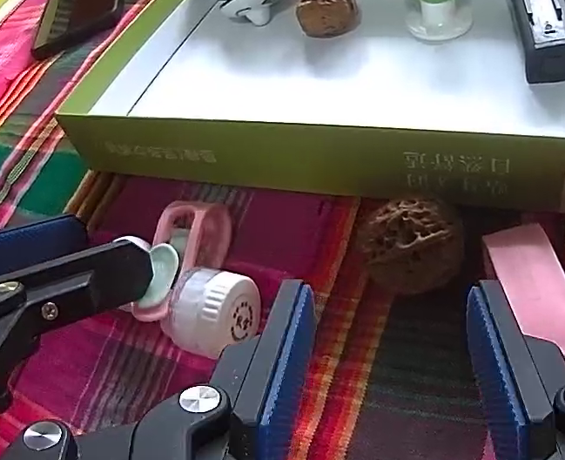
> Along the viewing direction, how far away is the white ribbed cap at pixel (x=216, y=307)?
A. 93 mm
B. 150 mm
B.
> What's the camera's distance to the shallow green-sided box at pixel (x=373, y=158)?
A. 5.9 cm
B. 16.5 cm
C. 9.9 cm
B.
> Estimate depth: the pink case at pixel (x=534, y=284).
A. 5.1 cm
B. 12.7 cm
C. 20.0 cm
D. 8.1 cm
B.
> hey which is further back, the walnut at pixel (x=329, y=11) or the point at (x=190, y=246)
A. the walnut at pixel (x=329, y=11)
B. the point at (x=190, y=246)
A.
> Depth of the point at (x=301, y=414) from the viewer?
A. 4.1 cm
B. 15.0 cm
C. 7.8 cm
B.
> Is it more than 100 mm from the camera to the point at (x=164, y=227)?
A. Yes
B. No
A.
